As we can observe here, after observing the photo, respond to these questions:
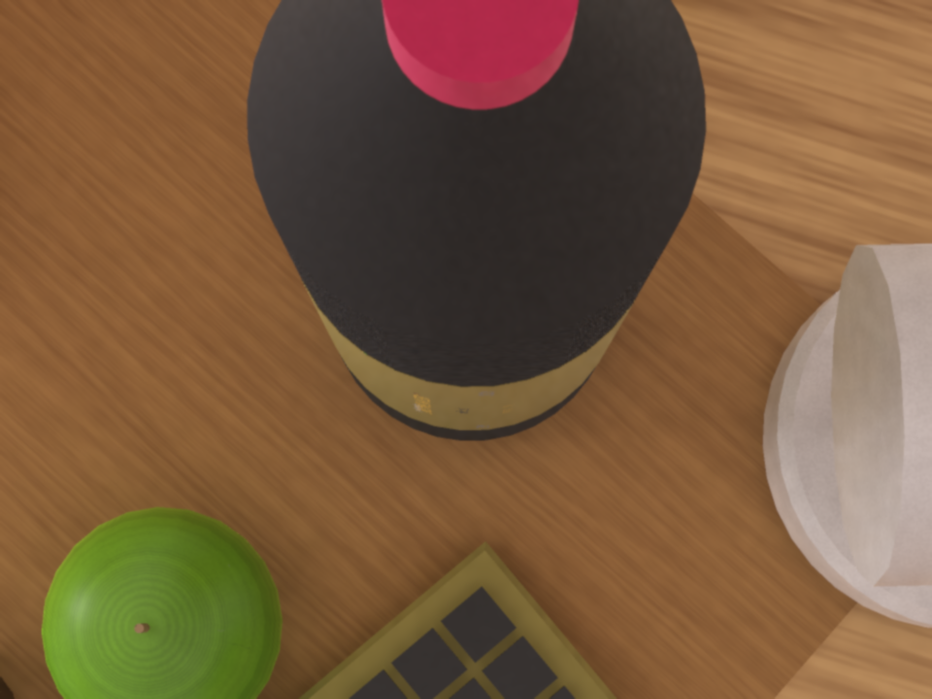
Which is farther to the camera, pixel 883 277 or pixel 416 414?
pixel 416 414

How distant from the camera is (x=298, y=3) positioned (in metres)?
0.36

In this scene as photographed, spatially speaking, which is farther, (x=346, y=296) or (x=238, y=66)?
(x=238, y=66)

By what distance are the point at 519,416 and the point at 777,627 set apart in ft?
0.39

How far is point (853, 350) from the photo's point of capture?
500mm

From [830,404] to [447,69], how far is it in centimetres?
29.8

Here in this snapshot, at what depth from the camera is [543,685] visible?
1.860 ft

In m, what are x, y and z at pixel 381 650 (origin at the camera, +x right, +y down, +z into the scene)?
(-0.025, 0.089, 0.571)

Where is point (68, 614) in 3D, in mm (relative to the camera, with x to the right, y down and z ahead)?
(-110, 73, 531)

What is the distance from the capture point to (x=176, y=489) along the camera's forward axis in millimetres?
591

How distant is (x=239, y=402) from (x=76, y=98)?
110mm

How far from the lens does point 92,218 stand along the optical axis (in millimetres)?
602

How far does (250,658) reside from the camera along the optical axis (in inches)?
21.10

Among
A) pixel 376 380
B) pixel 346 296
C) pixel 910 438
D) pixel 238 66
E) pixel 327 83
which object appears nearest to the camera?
pixel 327 83

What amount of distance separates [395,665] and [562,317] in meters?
0.23

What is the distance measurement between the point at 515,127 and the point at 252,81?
73mm

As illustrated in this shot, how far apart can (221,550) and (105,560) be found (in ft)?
0.10

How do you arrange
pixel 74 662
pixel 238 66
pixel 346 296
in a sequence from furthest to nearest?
1. pixel 238 66
2. pixel 74 662
3. pixel 346 296

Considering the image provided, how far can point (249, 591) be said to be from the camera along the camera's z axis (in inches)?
21.17

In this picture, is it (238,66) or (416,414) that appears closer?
(416,414)

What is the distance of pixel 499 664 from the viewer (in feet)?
1.86

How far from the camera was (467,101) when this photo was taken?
0.30 m

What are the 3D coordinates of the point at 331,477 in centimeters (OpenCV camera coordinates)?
(-4.1, 3.9, 59.2)
